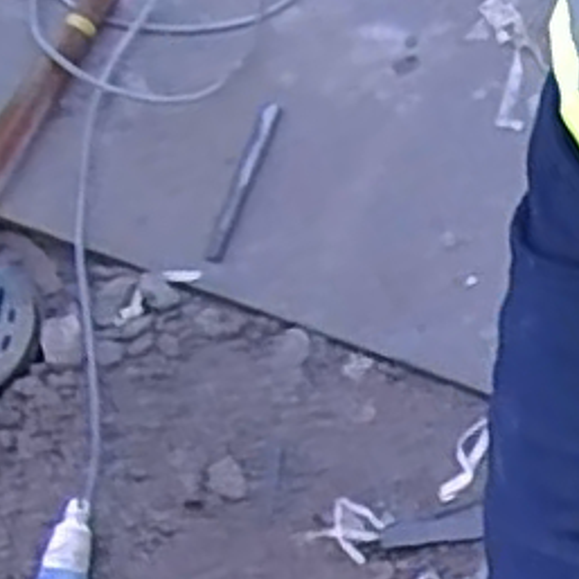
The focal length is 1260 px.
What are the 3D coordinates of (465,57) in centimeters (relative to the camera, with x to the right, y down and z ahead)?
(22.0, -29.1, 155.3)

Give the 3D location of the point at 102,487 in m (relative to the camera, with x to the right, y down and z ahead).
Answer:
(-0.202, 0.215, 1.405)

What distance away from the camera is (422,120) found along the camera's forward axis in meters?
1.52

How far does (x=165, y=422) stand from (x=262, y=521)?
155 millimetres

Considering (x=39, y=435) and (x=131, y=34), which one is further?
(x=131, y=34)

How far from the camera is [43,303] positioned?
4.826ft

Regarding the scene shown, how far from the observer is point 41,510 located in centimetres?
140.2

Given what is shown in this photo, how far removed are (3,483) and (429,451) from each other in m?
0.47

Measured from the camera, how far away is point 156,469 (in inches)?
55.36

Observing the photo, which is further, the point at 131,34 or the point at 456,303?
the point at 131,34

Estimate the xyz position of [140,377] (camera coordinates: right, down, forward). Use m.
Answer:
(-0.165, 0.097, 1.434)

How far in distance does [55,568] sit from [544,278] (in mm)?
1024

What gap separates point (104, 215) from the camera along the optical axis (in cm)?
150.0

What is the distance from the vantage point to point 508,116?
151.7cm

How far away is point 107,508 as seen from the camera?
139.6 centimetres

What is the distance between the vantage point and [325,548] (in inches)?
53.64

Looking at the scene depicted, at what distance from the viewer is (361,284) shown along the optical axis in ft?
4.75

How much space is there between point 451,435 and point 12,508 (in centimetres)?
48.2

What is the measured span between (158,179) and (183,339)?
20.4 cm

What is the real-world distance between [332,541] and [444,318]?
27.6 cm
